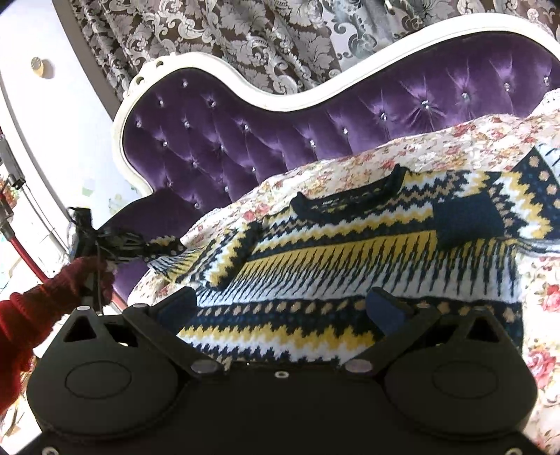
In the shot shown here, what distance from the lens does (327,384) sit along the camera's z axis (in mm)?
51

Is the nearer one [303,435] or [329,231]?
[303,435]

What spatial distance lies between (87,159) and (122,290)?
1.648ft

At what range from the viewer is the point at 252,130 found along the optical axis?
0.647 metres

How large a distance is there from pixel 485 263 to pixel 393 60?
44.1 centimetres

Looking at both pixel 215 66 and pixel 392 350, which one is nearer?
pixel 392 350

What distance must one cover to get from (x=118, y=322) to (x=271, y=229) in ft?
1.105

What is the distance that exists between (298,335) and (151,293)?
0.402 m

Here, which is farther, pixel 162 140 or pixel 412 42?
pixel 162 140

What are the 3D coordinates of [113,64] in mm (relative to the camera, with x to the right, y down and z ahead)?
(-618, -597, 656)

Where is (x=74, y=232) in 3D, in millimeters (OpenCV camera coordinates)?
(-330, 5, 315)

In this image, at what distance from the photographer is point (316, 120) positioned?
56.1cm

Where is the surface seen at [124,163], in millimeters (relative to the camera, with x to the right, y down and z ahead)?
(-501, -208, 698)

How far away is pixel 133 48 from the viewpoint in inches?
24.56

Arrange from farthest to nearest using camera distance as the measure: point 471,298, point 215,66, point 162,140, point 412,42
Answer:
point 162,140
point 215,66
point 412,42
point 471,298

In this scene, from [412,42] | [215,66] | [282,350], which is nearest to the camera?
[282,350]

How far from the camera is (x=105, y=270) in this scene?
335mm

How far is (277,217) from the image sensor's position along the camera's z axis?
427mm

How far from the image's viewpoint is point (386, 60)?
41.0 cm

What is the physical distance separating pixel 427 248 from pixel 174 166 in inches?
28.14

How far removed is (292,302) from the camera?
9.41 inches

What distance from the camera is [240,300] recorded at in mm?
290

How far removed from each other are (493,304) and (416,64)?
44.9 cm
